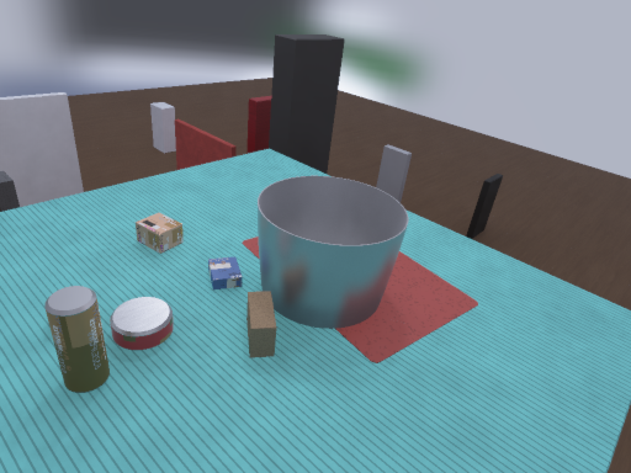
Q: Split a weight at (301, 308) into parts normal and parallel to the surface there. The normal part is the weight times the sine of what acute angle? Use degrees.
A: 7
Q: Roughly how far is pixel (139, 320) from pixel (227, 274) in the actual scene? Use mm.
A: 179
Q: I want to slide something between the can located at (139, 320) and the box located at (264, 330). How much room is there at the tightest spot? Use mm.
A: 110
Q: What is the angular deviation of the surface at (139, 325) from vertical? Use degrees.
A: 89
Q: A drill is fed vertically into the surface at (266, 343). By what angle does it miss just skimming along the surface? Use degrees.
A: 0
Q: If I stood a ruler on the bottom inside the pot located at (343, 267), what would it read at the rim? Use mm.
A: 162
